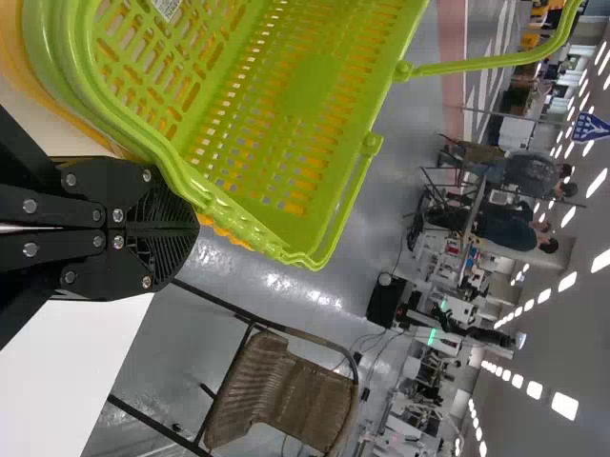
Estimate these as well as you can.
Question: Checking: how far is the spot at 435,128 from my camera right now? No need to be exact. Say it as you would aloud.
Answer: fifteen feet

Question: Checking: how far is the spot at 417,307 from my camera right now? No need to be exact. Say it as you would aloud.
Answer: seventeen feet

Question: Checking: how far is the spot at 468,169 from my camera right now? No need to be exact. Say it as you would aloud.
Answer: sixteen feet

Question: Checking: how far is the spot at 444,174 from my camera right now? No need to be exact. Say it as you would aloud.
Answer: eighteen feet

